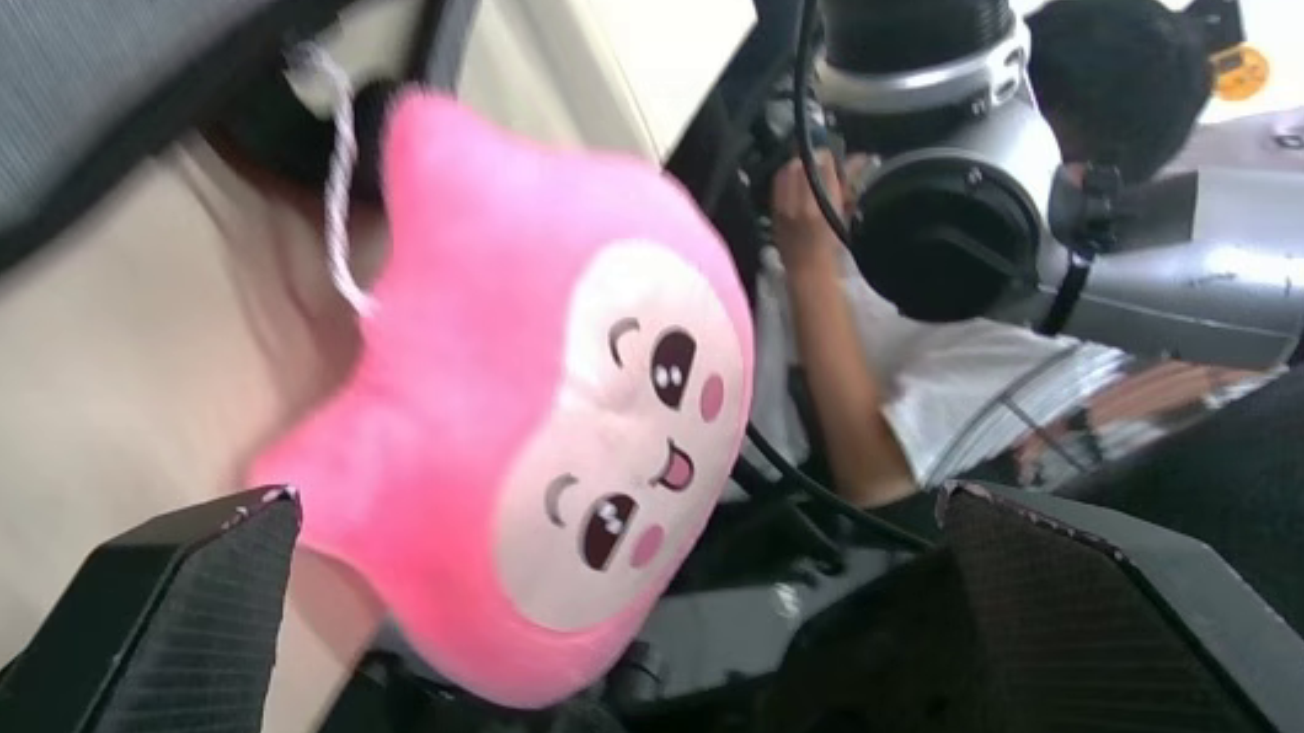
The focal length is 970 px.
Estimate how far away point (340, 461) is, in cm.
16.3
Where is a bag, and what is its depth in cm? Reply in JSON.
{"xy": [1, 23], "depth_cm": 9.8}
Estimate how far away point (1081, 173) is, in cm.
35.5
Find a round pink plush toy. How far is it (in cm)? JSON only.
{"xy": [515, 466], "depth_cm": 15.8}
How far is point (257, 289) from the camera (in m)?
0.17
